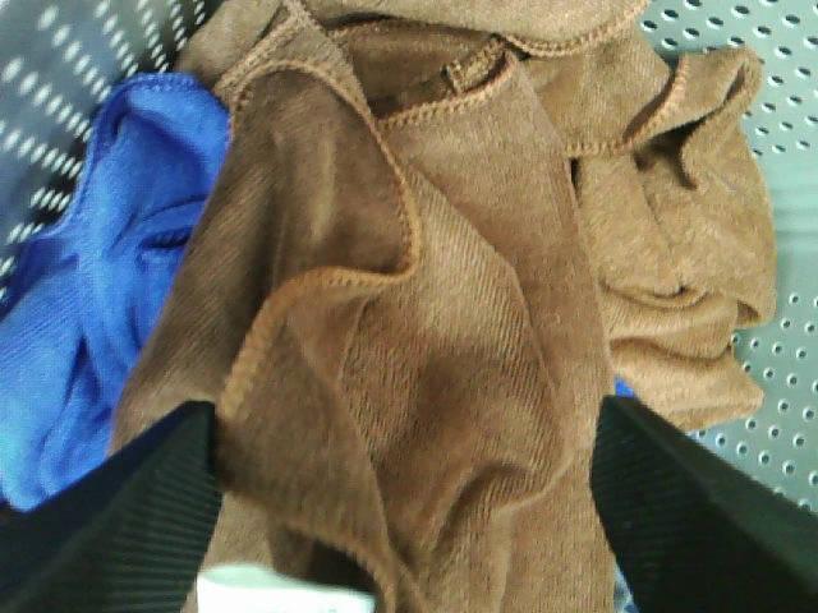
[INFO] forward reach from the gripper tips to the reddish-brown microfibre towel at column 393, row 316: 58 mm.
